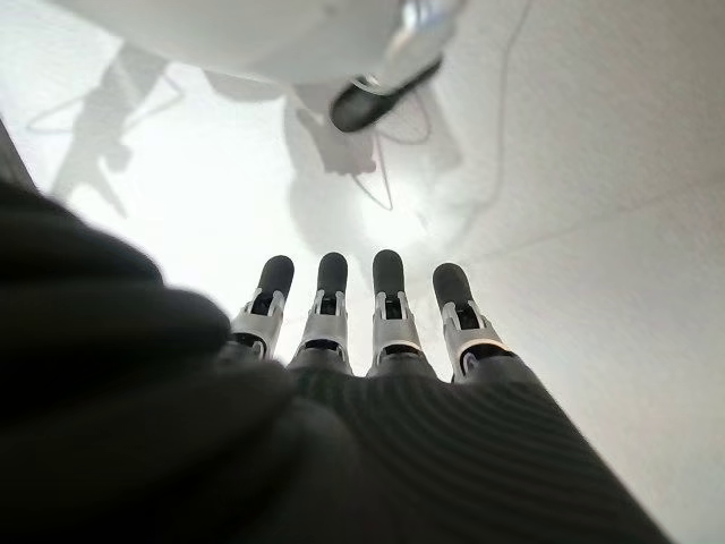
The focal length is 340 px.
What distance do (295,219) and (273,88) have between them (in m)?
0.176

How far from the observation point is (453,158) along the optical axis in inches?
17.21

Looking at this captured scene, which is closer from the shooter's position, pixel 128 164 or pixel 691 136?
pixel 691 136

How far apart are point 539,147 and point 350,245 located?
0.876 feet

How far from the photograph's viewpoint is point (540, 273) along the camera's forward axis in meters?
0.454

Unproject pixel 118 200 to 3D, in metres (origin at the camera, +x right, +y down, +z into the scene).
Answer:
(-0.341, -0.118, 0.534)

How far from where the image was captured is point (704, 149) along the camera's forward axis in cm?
39.0

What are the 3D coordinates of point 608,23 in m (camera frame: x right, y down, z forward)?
(0.311, -0.285, 0.373)

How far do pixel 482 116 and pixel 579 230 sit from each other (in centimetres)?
19.3

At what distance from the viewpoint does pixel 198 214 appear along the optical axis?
518mm

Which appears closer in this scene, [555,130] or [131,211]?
[555,130]

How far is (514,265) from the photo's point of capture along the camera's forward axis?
456mm

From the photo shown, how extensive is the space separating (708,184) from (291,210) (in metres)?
0.527

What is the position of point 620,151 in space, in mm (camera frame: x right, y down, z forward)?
(347, -149, 406)

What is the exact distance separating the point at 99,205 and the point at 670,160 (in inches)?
31.16

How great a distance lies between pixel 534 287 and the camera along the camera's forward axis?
45.9cm

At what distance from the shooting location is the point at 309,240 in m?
0.497

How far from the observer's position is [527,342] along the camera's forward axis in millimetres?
478

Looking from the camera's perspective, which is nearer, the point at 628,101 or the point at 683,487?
the point at 628,101

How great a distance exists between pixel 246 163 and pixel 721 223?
2.045 ft

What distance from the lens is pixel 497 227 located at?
1.472 ft
